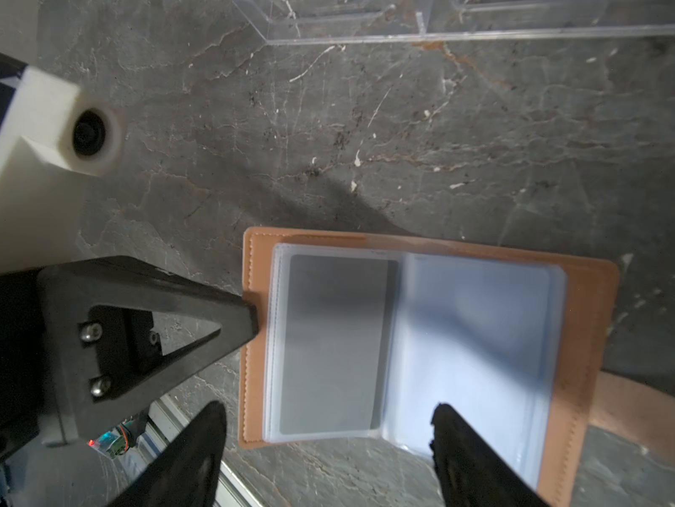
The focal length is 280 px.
Q: So how far away from us is the grey credit card at (332, 342) in this picture?
A: About 12.8 centimeters
Q: From this vantage point, how far off is the open card holder at (590, 315)?
A: About 11.0 centimeters
Q: Between the spot at (201, 415) and the spot at (324, 22), how much farther out is the latter?
A: About 7.6 centimeters
Q: So how far away from us is the spot at (571, 241) in this picture?
A: About 11.7 centimeters
